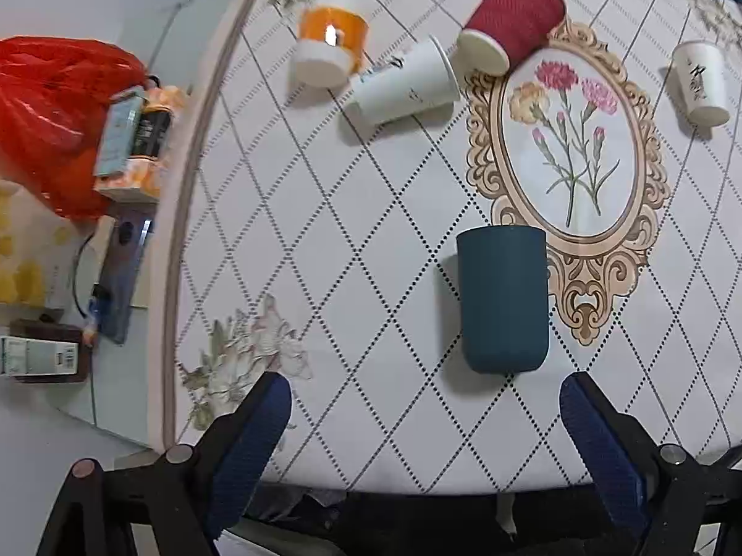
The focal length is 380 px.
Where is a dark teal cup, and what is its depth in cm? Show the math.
Pixel: (501, 261)
Edge pixels: (500, 225), (508, 372)
Span in the image = √((508 − 500)² + (372 − 225)²) = 147 px
Actual span ≈ 10.6 cm
Depth = focal length × actual span ÷ span in the image = 380 × 10.6 ÷ 147 = 27.4 cm
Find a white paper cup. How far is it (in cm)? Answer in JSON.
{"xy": [700, 65], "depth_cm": 29.2}
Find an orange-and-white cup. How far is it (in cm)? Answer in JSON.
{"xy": [333, 26], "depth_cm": 30.8}
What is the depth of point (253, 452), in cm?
8.6
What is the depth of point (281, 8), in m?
0.403
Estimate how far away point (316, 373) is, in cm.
31.9
